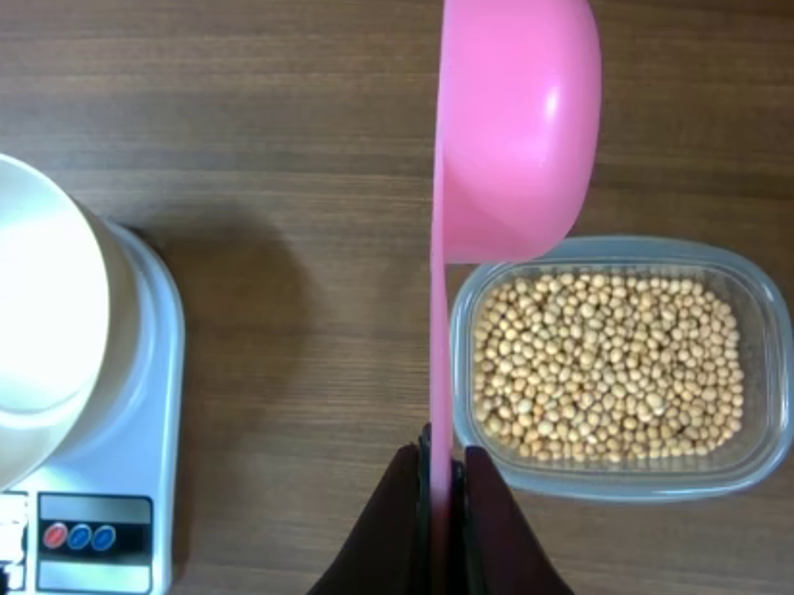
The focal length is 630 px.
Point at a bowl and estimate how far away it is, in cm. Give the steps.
Position in the image: (654, 480)
Edge pixels: (623, 237), (623, 501)
Size in pixels = 501 - 237 = 264 px
Physical size ≈ 12.3 cm
Distance from the camera = focal length · physical size / size in pixels = 630 · 12.3 / 264 = 29.4 cm
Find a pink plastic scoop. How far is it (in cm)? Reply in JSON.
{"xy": [521, 47], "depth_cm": 11.7}
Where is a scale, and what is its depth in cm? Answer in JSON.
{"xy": [76, 530], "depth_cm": 34.6}
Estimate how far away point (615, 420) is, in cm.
30.8
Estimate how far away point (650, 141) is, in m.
0.385
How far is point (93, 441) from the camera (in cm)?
34.0
